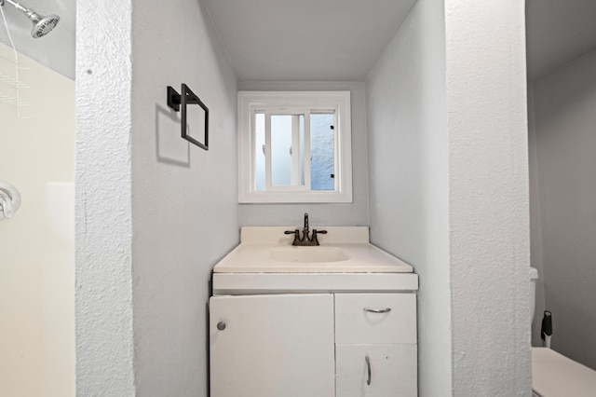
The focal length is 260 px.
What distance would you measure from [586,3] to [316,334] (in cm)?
189

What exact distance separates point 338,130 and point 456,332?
140 cm

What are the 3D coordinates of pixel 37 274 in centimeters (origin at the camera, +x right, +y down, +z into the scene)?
(-129, 38, 130)

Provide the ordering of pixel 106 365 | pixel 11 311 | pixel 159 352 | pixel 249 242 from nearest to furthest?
pixel 106 365
pixel 159 352
pixel 11 311
pixel 249 242

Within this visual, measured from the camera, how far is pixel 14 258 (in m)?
1.21

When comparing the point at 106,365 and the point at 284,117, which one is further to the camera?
the point at 284,117

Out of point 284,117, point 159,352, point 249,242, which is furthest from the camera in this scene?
point 284,117

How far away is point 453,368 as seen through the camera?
81 cm

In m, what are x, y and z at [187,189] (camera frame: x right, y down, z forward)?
(-0.38, -0.03, 0.91)

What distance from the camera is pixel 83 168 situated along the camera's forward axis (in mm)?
584

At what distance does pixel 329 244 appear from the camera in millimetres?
1803

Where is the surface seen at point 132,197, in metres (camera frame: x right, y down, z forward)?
(-0.37, 0.00, 0.59)

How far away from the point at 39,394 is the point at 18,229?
0.82m

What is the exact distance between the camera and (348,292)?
3.65 feet

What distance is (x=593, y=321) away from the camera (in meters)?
1.55

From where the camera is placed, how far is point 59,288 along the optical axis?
1.36 m

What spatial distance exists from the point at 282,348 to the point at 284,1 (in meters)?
1.43

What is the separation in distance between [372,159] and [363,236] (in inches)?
20.8

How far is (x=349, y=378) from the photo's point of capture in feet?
3.58

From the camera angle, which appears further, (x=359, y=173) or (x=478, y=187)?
(x=359, y=173)

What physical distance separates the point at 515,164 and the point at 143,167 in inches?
41.3

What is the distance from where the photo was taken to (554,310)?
1.76m
